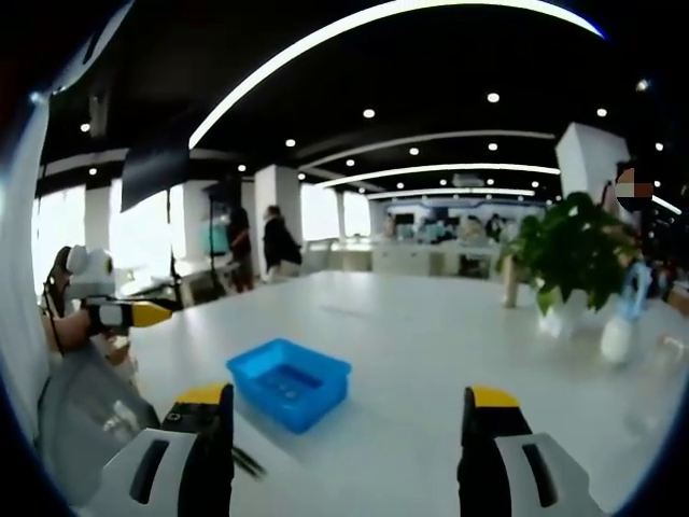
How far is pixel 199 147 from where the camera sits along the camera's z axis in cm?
273.7

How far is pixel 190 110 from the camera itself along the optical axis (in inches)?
63.24

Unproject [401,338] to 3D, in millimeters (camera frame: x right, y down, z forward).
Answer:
(121, 140, 489)

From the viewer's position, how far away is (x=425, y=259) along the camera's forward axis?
2653 mm

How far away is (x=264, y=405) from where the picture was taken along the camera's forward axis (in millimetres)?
266

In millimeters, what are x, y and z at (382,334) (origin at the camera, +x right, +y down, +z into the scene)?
(84, 137, 521)

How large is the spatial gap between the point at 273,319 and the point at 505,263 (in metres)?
0.730

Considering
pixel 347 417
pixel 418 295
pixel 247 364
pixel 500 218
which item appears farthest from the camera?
pixel 500 218

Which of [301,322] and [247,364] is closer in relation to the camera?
[247,364]

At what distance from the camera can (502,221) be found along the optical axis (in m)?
4.354

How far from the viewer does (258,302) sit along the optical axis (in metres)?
0.818

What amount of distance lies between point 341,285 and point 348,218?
427.3 centimetres

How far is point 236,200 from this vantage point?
1.881m

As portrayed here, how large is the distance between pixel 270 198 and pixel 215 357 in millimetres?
4160

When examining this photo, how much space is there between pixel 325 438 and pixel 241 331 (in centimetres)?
41.8

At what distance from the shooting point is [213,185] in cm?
167.4

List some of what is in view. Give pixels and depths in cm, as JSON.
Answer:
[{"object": "container", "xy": [323, 372], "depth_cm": 33.7}]

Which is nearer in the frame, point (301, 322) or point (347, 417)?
point (347, 417)
